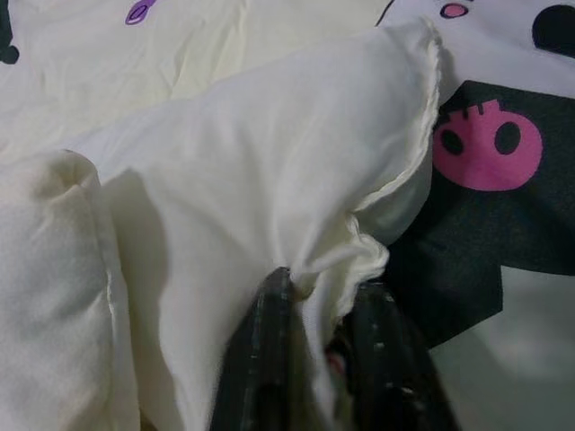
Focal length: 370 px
From the lens, pixel column 42, row 28 is about 36.4 cm away.
The real-world distance between pixel column 384, row 196 and pixel column 212, row 126 is approximately 6.9 cm.
The vector from pixel column 128, row 326 to pixel column 351, row 399 has a length of 5.7 cm.
The depth of pixel column 212, row 126 exceeds that of pixel column 384, row 196 by 3.4 cm.
The estimated distance from pixel column 359, row 298 to pixel column 516, row 196 is 7.0 cm.
Out of pixel column 351, row 399 and pixel column 516, row 196, closest to the camera is pixel column 351, row 399.
The distance from the camera to pixel column 128, row 326 comes out to 9.3 cm.
